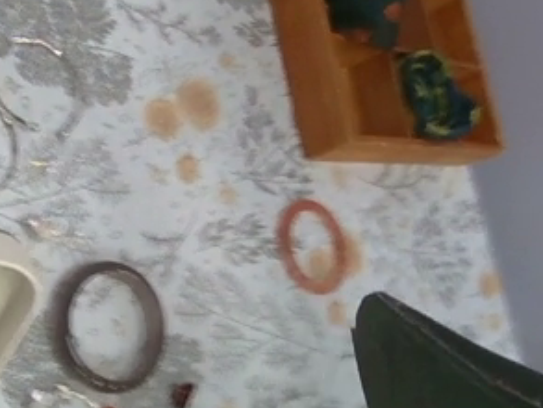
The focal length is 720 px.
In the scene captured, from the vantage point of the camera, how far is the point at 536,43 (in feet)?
2.669

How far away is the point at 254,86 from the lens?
579mm

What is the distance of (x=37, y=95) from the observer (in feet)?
1.391

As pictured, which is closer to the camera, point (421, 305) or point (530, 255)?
point (421, 305)

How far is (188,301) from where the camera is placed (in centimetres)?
47.3

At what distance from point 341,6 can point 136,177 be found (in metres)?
0.238

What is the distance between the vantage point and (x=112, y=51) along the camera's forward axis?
0.478 metres

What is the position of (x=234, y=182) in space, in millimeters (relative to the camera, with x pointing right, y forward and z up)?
(-28, 534, 16)

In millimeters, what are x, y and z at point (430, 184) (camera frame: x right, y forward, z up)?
(153, 741, 19)

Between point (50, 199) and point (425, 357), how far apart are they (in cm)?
33.3

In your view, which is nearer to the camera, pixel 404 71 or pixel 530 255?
pixel 404 71

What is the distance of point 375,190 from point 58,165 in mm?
328

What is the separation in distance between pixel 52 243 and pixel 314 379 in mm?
235

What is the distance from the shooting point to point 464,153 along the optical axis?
0.712 m

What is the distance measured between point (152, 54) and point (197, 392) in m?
0.234

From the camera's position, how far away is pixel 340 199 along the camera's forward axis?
2.051 feet

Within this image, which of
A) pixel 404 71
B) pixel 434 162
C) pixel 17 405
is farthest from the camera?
pixel 434 162

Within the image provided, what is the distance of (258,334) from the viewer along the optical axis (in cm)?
51.4

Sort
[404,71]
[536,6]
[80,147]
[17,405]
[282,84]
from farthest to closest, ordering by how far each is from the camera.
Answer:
1. [536,6]
2. [404,71]
3. [282,84]
4. [80,147]
5. [17,405]

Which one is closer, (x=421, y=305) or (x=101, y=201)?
(x=101, y=201)

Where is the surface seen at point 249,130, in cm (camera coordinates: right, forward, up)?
(-1.8, 56.2, 5.6)

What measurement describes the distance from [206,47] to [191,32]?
0.016 meters

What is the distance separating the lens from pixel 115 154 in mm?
458
